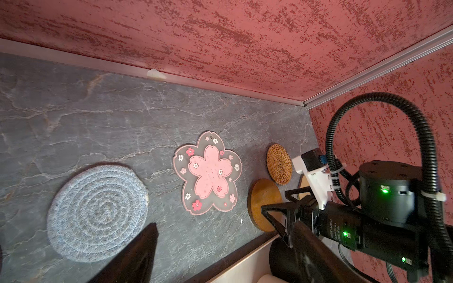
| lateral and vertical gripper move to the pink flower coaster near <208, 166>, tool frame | left: 32 millimeters, down: 99 millimeters |
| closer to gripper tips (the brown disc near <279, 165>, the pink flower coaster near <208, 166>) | the pink flower coaster |
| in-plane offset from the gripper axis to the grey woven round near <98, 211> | left: 162 millimeters, down: 80 millimeters |
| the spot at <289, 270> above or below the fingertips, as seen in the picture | below |
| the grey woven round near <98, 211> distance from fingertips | 197 millimeters |
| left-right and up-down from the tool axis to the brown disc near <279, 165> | right: 151 millimeters, down: 170 millimeters |
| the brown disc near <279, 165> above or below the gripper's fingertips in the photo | above |
